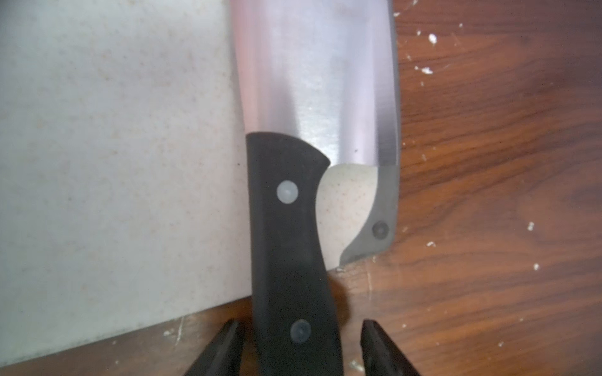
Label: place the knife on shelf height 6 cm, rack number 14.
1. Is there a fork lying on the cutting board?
No, there is no fork on the cutting board.
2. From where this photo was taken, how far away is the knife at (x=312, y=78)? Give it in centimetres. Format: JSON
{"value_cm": 9.1}
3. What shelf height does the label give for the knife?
6 cm
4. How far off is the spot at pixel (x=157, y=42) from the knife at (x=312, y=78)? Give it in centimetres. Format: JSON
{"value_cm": 6.3}
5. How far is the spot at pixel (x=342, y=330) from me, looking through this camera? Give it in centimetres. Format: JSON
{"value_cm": 10.4}
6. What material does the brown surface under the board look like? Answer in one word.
Wood
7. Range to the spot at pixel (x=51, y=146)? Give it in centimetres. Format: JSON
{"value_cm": 8.2}
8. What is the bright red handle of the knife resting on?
The handle is black, not red; it lies over the cutting board's edge.
